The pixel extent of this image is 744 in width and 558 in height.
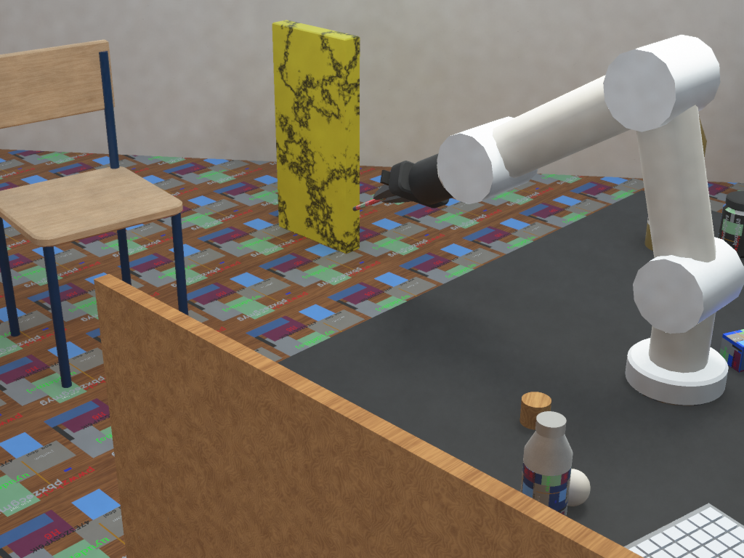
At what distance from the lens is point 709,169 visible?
4514 mm

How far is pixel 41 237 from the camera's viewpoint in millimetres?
2796

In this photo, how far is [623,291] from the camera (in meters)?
1.63

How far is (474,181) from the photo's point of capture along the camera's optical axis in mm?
1405

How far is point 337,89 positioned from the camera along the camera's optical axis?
359.5cm

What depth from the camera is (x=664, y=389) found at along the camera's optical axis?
52.39 inches

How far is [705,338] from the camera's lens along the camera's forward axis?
1329 millimetres

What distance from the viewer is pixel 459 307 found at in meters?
1.58

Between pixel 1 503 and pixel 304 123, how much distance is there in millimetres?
1769

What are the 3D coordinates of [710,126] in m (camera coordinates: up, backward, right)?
(0.634, -4.436, 1.411)

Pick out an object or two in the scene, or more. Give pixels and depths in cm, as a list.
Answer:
- cylinder (533, 407): 127.4 cm

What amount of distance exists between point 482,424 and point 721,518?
303 mm

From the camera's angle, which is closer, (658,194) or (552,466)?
(552,466)

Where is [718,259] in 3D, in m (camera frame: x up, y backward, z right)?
(0.024, -1.303, 0.424)

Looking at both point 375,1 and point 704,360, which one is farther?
point 375,1

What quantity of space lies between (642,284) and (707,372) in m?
0.14

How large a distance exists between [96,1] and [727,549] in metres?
4.04

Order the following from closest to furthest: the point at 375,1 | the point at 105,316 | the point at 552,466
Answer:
the point at 552,466 → the point at 105,316 → the point at 375,1
